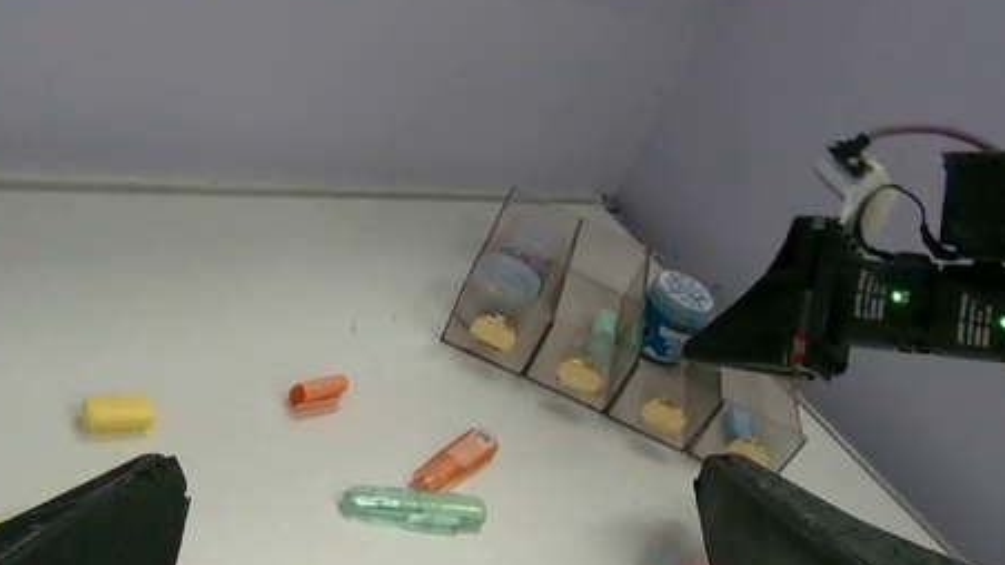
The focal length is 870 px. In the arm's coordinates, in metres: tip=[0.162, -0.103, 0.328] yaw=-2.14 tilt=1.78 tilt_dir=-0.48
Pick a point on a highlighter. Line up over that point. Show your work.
Highlighter: pixel (410, 508)
Spot straight below the gripper: below the image
Error right in the image: about 0.078 m
Error up in the image: about 0.293 m
Image right, in the arm's axes = (cos(yaw), sin(yaw)) = (cos(-2.14), sin(-2.14)) = (-0.539, -0.842)
Image up, in the arm's axes = (-sin(yaw), cos(yaw)) = (0.842, -0.539)
Move = error right * image right + error up * image up = 0.078 * (-0.539, -0.842) + 0.293 * (0.842, -0.539) = (0.205, -0.224) m
Target = tip + move = (0.162, -0.103) + (0.205, -0.224) = (0.367, -0.327) m
Distance to move = sqrt(0.205^2 + (-0.224)^2) = 0.304 m
Already lined up (within 0.02 m)? 0.304 >= 0.02, so no
